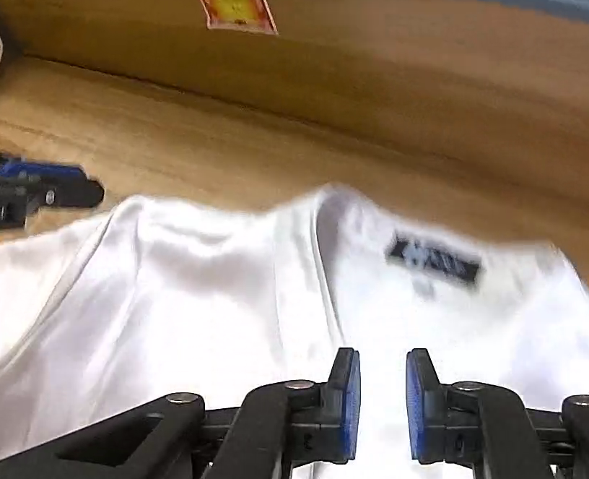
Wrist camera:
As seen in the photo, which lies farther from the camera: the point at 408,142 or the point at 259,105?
the point at 259,105
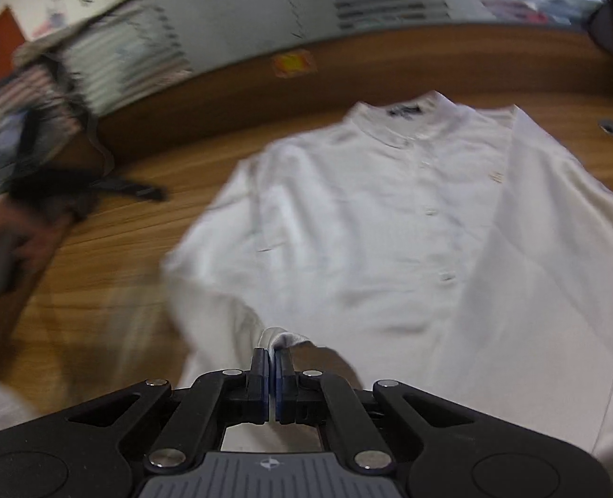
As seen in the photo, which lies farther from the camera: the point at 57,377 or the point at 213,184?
the point at 213,184
